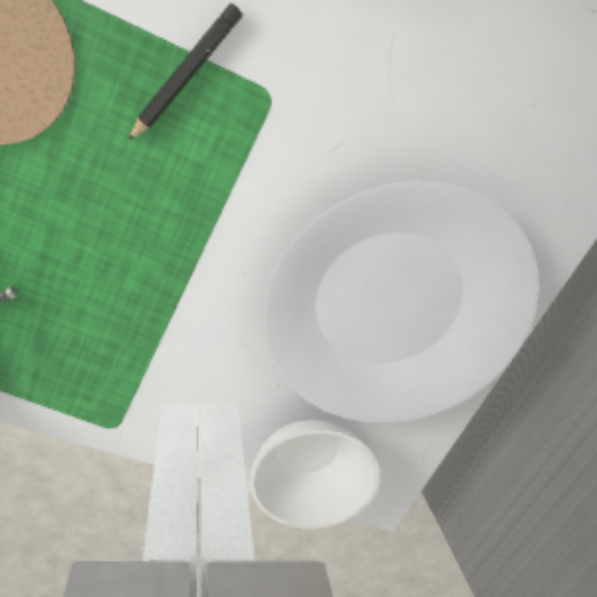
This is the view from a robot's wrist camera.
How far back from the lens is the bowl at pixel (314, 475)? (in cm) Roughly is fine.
41cm

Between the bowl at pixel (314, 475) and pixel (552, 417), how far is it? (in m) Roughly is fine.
0.20m

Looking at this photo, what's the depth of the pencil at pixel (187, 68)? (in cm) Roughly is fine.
25cm

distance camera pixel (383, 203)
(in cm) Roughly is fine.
30cm

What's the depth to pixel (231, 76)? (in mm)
262mm

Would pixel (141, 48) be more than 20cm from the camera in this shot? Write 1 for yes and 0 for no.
1

